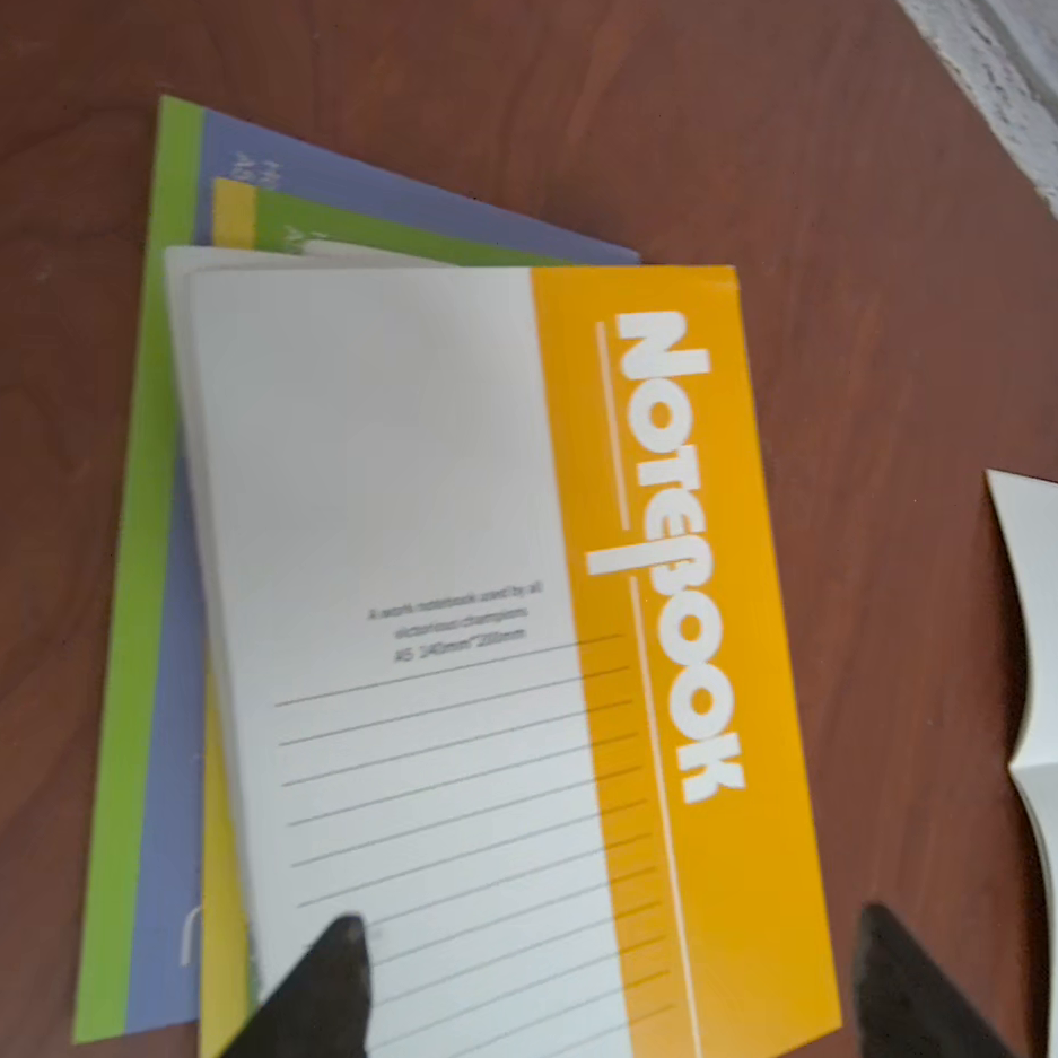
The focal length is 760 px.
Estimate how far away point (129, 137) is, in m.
0.198
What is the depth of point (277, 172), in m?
0.212
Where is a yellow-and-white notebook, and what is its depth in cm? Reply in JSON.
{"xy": [496, 618], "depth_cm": 19.6}
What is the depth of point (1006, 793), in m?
0.356
